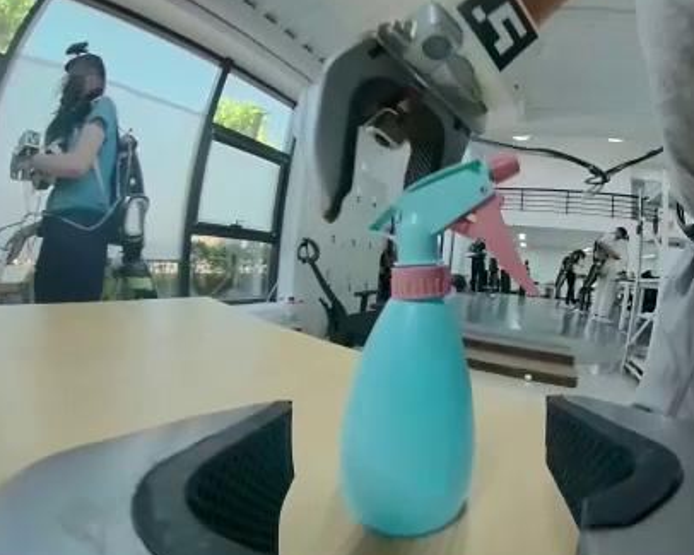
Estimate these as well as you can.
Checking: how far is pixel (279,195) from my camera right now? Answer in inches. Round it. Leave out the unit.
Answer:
113
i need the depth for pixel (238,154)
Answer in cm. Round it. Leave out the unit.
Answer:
245
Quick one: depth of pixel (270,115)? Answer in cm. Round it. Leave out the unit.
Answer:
262
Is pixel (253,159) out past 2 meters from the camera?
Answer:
yes
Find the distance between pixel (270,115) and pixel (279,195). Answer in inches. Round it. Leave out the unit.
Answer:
35
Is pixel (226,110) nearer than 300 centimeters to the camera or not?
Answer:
yes
